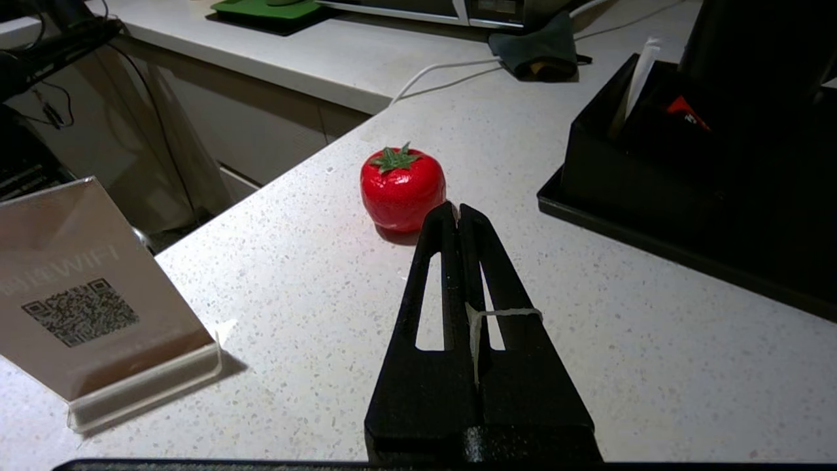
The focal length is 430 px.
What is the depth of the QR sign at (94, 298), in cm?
25.7
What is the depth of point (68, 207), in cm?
21.4
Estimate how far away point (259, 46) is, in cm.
79.4
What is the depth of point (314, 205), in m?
0.435
